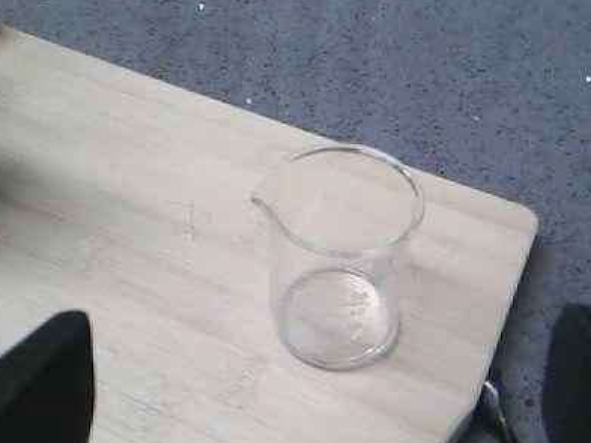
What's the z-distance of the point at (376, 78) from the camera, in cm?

Close to 40.4 centimeters.

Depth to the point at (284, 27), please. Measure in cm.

I'd say 43.7 centimeters.

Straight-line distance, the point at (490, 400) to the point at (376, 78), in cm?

Looks like 20.9 centimeters.

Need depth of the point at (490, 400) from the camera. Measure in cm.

The depth is 24.8 centimeters.

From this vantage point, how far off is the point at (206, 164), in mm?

I'd estimate 321 millimeters.

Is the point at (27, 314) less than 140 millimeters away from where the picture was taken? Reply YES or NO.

NO

